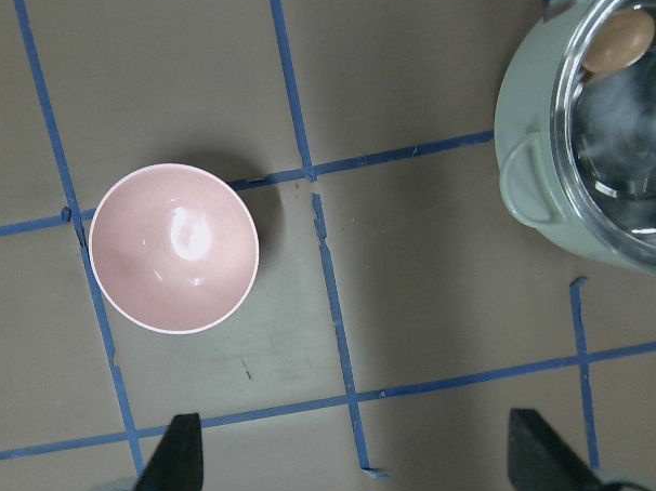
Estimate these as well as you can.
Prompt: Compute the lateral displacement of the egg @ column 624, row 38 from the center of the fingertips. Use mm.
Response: Right by 237 mm

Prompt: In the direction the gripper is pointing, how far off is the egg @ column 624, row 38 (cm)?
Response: 25.9 cm

